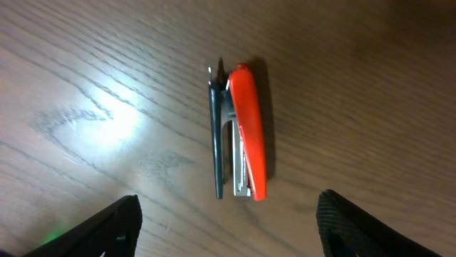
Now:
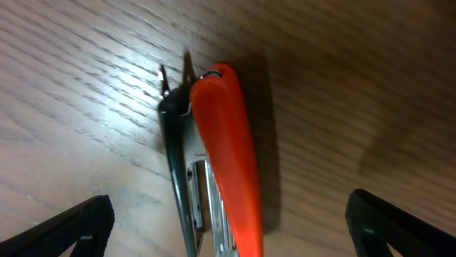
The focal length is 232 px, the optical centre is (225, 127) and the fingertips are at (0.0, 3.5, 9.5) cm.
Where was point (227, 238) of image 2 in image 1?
[243, 176]
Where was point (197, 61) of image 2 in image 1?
[226, 63]
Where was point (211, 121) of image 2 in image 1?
[240, 92]
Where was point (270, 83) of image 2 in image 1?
[268, 77]
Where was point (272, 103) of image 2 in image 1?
[270, 88]
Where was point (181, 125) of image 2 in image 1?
[221, 97]
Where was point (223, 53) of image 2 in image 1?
[242, 59]
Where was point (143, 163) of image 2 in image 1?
[184, 132]
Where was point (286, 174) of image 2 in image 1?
[278, 134]
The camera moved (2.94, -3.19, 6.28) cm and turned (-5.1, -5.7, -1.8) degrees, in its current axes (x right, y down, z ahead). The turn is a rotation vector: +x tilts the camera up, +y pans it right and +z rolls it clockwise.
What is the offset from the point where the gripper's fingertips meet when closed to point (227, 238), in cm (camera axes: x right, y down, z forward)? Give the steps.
Same point in image 1: (243, 176)
Lens distortion: small
Corrected for the turn = (243, 176) rotated by (5.1, 5.7, 1.8) degrees = (265, 156)
Disparity in y = 156 - 238 = -82 px
Pixels from centre = 156 - 127 = 29 px
Depth = (focal length × move down - pixels from centre × move ahead) / disparity = (232 × (-3.19) - 29 × 6.28) / (-82) = (-740.08 - 182.12) / (-82) = -922.2 / (-82) = 11.2 cm
Right of the camera = (x - centre x) × depth / focal length = (227 - 225) × 11.2 / 232 = 0.1 cm
Down from the camera = (y - centre y) × depth / focal length = (238 - 127) × 11.2 / 232 = 5.4 cm
From the fingertips = (right, down, depth) - fingertips = (0.1, 5.4, 11.2) - (0.0, 3.5, 9.5) = (0.1, 1.9, 1.7) cm
Would the fingertips close on that exact spot? no
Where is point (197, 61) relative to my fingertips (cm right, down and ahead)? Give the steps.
Same point in image 1: (226, 63)
Lens distortion: small
Corrected for the turn = (226, 63) rotated by (5.1, 5.7, 1.8) degrees = (252, 40)
Disparity in x = 252 - 197 = 55 px
Pixels from centre = 252 - 225 = 27 px
Depth = (focal length × move right - pixels from centre × move ahead) / disparity = (232 × 2.94 - 27 × 6.28) / 55 = (682.08 - 169.56) / 55 = 512.52 / 55 = 9.3 cm
Right of the camera = (x - centre x) × depth / focal length = (197 - 225) × 9.3 / 232 = -1.1 cm
Down from the camera = (y - centre y) × depth / focal length = (61 - 127) × 9.3 / 232 = -2.6 cm
From the fingertips = (right, down, depth) - fingertips = (-1.1, -2.6, 9.3) - (0.0, 3.5, 9.5) = (-1.1, -6.1, -0.2) cm
Would the fingertips close on that exact spot? no
